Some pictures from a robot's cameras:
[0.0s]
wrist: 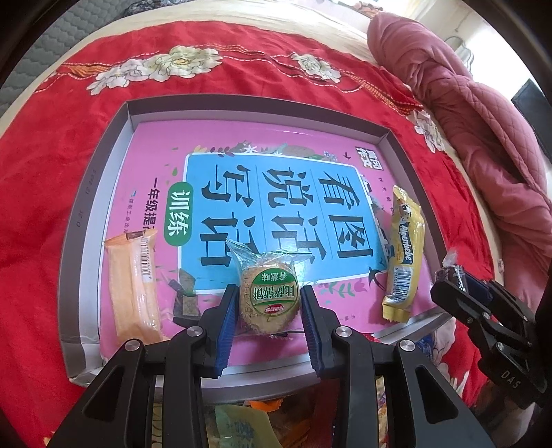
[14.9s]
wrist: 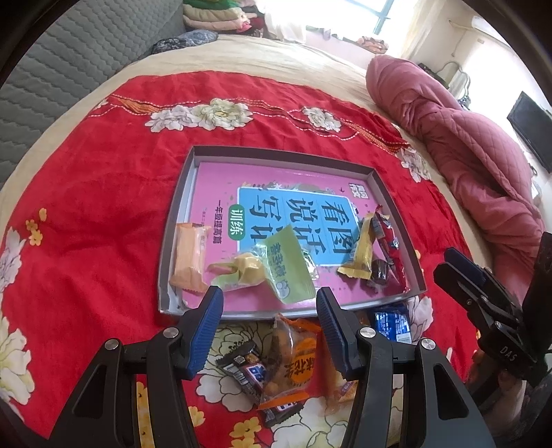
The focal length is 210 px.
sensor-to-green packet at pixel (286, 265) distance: 20 centimeters
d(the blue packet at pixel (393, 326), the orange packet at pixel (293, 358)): 13 centimeters
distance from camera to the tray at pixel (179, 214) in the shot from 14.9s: 23 centimeters
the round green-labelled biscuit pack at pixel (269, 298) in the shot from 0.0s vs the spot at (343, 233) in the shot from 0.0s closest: the round green-labelled biscuit pack at pixel (269, 298) in the shot from 0.0s
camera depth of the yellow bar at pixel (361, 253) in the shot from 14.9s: 23 centimeters
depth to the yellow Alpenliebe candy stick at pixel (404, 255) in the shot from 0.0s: 14 centimeters
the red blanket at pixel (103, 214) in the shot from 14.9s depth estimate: 20 centimeters
